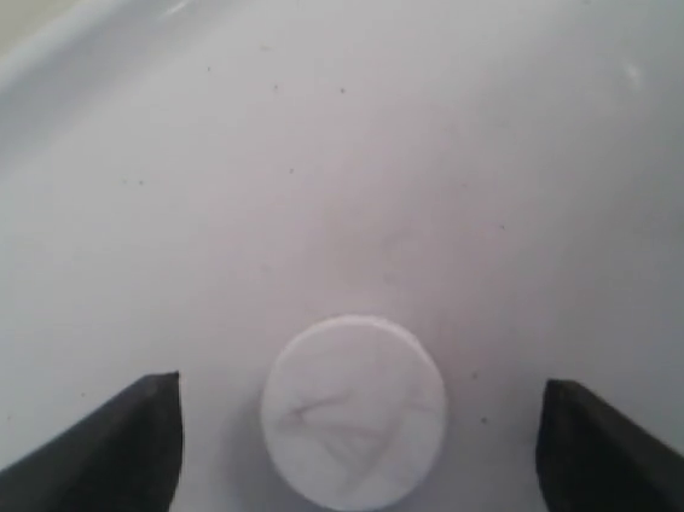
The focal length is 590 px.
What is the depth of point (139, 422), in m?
0.098
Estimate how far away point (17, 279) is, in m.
0.153
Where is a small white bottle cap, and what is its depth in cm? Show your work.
Pixel: (353, 407)
Opposite edges: (353, 316), (353, 511)
Size in the image = 511 - 316 = 195 px
True size ≈ 4.2 cm
Depth = focal length * true size / size in the image = 590 * 4.2 / 195 = 12.7 cm
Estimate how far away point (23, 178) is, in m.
0.156
